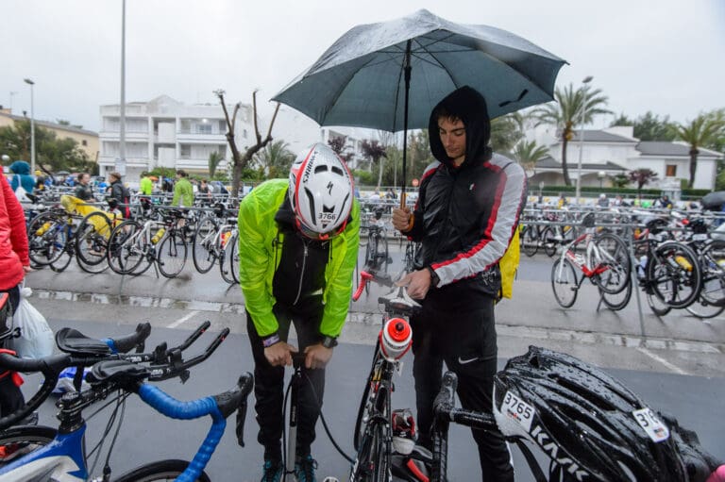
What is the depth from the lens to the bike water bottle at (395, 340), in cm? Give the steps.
Edges: (395, 317), (395, 362)
Physical size across the view ≈ 20.5 cm
Apparent size = 362 − 317 = 45 px
Focal length ≈ 410 px
Depth = focal length × physical size ÷ apparent size = 410 × 20.5 ÷ 45 = 186.8 cm
